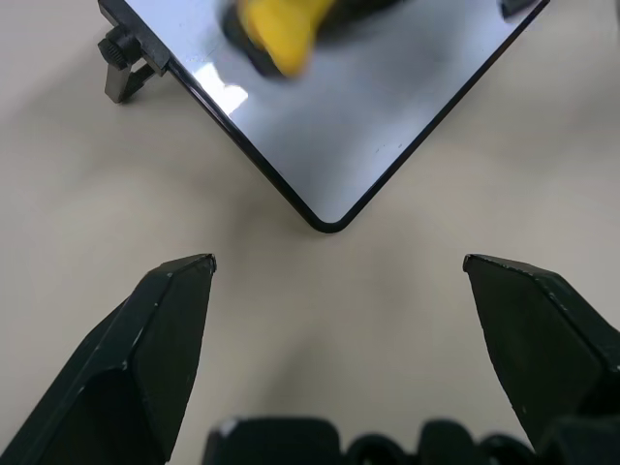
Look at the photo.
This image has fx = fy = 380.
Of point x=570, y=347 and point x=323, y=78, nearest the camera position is point x=570, y=347.
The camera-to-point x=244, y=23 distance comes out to 151 millimeters.
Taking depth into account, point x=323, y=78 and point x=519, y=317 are 131 millimeters apart.
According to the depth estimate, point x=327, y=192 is 167 millimeters from the camera.
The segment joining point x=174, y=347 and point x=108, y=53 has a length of 134 millimeters.
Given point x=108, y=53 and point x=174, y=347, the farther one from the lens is point x=108, y=53.
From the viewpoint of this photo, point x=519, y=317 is 78 millimeters away.
